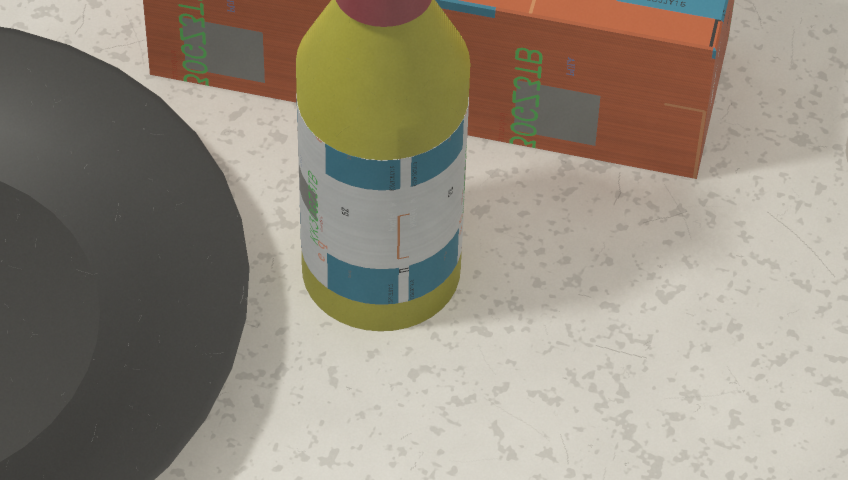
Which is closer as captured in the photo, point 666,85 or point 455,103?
point 455,103

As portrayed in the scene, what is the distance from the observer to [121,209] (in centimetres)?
91.1

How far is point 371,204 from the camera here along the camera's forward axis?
841 millimetres

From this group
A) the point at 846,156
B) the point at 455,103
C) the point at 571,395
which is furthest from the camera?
the point at 846,156

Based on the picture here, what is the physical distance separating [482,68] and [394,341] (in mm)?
101

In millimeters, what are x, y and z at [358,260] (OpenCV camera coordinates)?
(-21, 7, 865)

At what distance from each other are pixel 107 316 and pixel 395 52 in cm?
15.4

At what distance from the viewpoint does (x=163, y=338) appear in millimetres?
874

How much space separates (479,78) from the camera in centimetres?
92.1

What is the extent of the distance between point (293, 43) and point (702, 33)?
0.144 m

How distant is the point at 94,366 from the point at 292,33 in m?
0.138

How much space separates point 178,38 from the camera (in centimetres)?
94.2

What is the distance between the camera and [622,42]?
891 mm

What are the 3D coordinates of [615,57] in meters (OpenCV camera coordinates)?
(0.064, -0.061, 0.897)

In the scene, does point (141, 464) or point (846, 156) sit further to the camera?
point (846, 156)

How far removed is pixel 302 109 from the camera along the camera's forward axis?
830mm

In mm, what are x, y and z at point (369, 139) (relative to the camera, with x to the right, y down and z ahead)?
(-17, -31, 816)

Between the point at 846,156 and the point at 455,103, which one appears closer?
the point at 455,103

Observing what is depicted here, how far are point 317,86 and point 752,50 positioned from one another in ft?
0.725

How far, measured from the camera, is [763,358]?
889mm

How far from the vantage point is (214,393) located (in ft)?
2.779

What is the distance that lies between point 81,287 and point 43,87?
0.080m

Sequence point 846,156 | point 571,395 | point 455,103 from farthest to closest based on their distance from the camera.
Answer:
point 846,156, point 571,395, point 455,103
